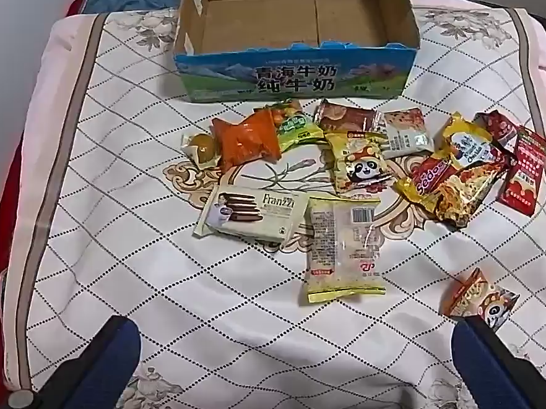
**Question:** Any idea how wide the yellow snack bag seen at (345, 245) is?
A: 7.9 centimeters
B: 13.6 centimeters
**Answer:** A: 7.9 centimeters

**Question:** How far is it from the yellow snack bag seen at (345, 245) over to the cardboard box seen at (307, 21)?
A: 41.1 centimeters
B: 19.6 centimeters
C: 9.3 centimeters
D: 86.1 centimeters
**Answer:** A: 41.1 centimeters

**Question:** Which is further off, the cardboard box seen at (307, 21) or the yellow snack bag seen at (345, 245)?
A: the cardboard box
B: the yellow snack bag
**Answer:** A: the cardboard box

